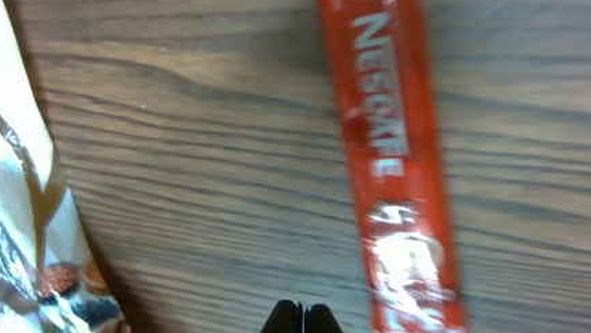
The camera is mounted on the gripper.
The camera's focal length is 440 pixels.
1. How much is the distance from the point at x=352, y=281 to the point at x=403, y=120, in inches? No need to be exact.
roughly 2 in
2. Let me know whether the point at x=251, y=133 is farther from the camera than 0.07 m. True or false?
true
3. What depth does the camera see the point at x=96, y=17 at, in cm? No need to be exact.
roughly 15 cm
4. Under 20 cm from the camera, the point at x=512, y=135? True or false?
true
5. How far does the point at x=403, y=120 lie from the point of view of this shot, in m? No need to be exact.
roughly 0.14 m
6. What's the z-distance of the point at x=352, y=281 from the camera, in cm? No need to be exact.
roughly 16 cm
